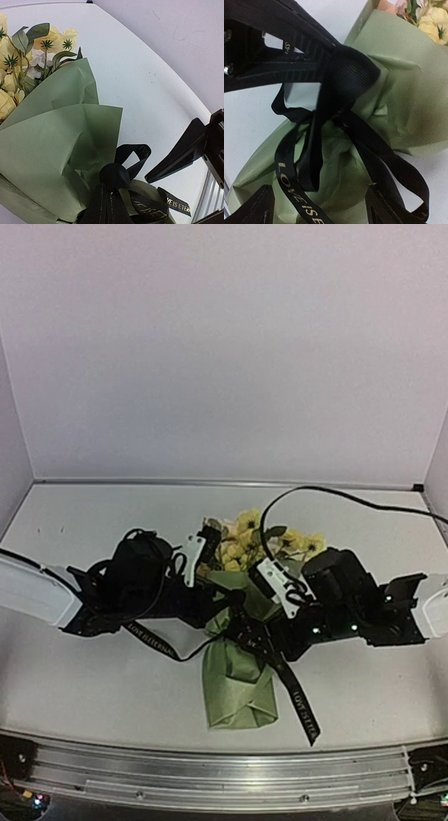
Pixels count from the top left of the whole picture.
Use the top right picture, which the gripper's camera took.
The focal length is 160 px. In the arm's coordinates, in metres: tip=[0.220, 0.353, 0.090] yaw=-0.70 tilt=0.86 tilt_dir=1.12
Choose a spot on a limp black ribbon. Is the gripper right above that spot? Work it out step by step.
Limp black ribbon: pixel (285, 179)
Going straight down, the gripper lands at: (336, 185)
Error right in the picture ≈ -0.026 m
Error up in the picture ≈ 0.008 m
Picture right, in the arm's axes = (cos(yaw), sin(yaw)) = (cos(-0.70), sin(-0.70)) = (0.765, -0.644)
Picture up, in the arm's axes = (-sin(yaw), cos(yaw)) = (0.644, 0.765)
Move = error right · picture right + error up · picture up = -0.026 · (0.765, -0.644) + 0.008 · (0.644, 0.765) = (-0.015, 0.023) m
Goal = tip + move = (0.220, 0.353) + (-0.015, 0.023) = (0.205, 0.376) m
Length of the move = √((-0.015)² + 0.023²) = 0.027 m
Lined up (within 0.02 m)? 0.027 ≥ 0.02, so no
